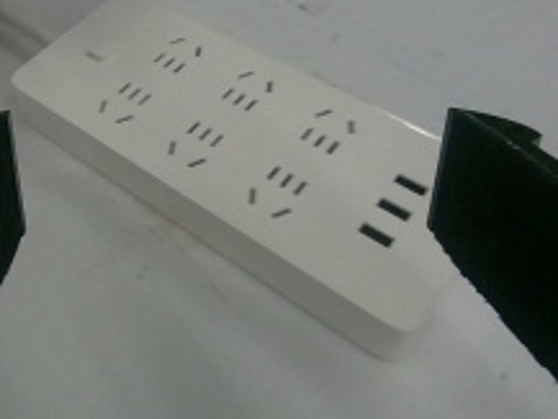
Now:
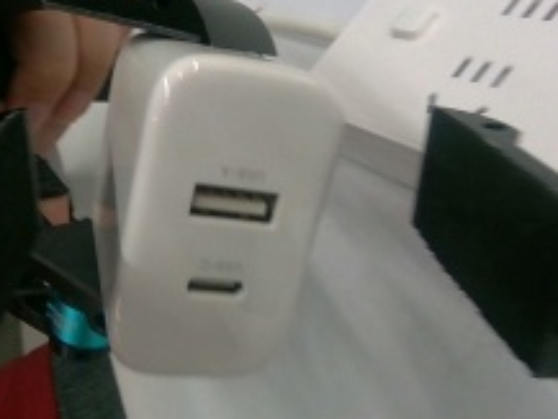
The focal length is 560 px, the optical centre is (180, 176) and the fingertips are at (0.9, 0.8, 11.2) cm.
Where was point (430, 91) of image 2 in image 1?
[103, 98]
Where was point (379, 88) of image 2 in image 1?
[72, 88]
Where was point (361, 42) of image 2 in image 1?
[65, 53]
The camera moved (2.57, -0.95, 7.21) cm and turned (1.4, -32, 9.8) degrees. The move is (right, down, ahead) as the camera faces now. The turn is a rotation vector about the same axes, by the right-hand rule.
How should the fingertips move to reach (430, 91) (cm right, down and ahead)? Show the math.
Same point in image 1: (103, 98)
Lens distortion: small, but the shift is too small to rely on once the turn is undone
Depth ≈ 17.1 cm
Right of the camera = (x − centre x) × depth / focal length = (430 − 180) × 17.1 / 560 = 7.6 cm
Down from the camera = (y − centre y) × depth / focal length = (91 − 176) × 17.1 / 560 = -2.6 cm
Offset = (right, down, depth) − fingertips = (7.6, -2.6, 17.1) − (0.9, 0.8, 11.2) = (6.7, -3.4, 5.9) cm
Would closing now pinch that exact spot? no
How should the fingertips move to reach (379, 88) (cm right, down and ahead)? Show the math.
Same point in image 1: (72, 88)
Lens distortion: small
Corrected for the turn = (72, 88) rotated by (-1.4, 32, -9.8) degrees = (381, 91)
Parallax in y = 91 − 88 = 3 px, too small to triangulate
Depth ≈ 18.5 cm
Right of the camera = (x − centre x) × depth / focal length = (379 − 180) × 18.5 / 560 = 6.6 cm
Down from the camera = (y − centre y) × depth / focal length = (88 − 176) × 18.5 / 560 = -2.9 cm
Offset = (right, down, depth) − fingertips = (6.6, -2.9, 18.5) − (0.9, 0.8, 11.2) = (5.7, -3.7, 7.3) cm
Would closing now pinch that exact spot? no
